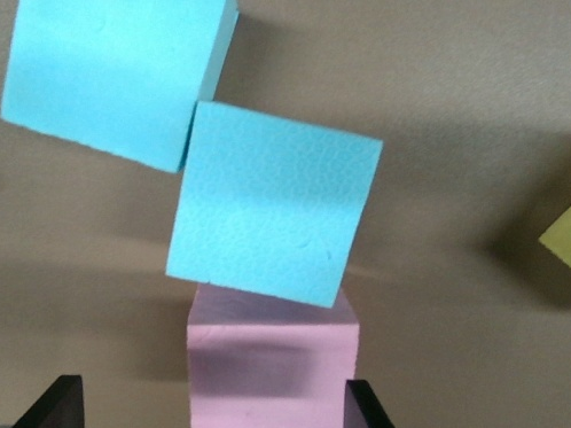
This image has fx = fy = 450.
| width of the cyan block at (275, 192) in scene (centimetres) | 6 |
